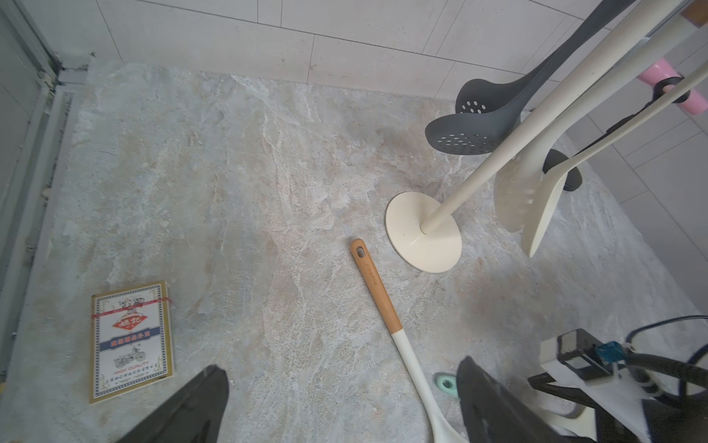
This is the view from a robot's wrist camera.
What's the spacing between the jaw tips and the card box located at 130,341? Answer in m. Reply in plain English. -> Straight-line range from the fingertips to the card box located at 130,341: 0.237 meters.
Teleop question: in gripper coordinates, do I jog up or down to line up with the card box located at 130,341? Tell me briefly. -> The gripper should go down.
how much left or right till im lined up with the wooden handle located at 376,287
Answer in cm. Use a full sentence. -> To line the gripper up with the wooden handle located at 376,287, it needs to move 4.1 centimeters right.
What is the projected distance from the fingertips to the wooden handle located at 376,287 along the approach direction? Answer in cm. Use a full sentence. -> To be level with the wooden handle located at 376,287, the gripper must still advance 19.3 centimeters.
